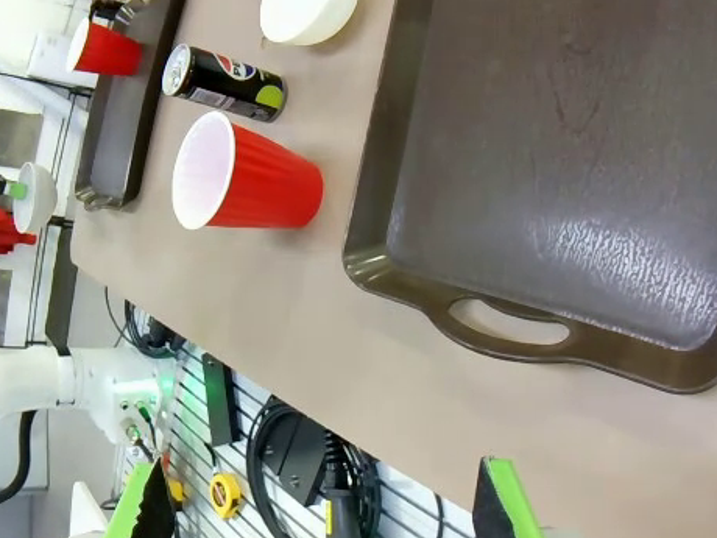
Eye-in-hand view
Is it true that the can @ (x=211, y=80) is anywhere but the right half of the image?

yes

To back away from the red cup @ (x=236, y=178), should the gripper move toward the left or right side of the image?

right

